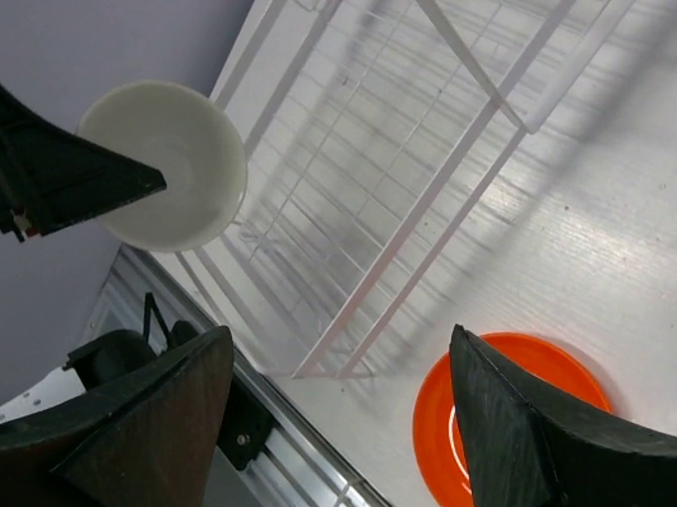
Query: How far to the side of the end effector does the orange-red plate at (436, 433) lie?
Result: Right 6.8 centimetres
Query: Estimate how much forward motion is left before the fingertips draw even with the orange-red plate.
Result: 7.9 centimetres
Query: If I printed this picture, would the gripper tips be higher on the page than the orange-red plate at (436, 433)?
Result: Yes
